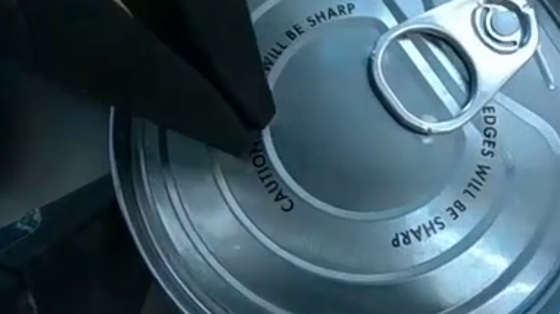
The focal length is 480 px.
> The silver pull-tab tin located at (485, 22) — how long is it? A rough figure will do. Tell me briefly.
About 0.03 metres.
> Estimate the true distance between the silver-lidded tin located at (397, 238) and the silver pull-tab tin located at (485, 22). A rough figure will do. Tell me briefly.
Best guess: 0.04 metres.
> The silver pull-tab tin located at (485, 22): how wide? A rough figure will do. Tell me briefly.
Best guess: 0.02 metres.
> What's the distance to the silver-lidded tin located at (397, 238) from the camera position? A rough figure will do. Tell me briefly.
Its depth is about 0.08 metres.
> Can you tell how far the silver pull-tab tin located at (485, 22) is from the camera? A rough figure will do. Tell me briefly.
It's 0.08 metres away.
